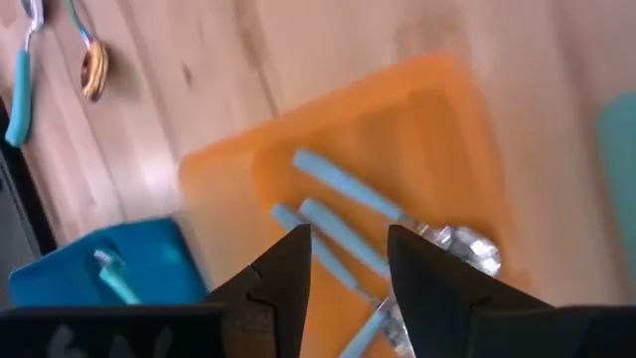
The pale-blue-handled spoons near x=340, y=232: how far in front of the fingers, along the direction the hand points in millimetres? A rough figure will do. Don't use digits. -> One hundred twenty-two millimetres
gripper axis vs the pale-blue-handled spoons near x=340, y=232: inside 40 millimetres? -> No
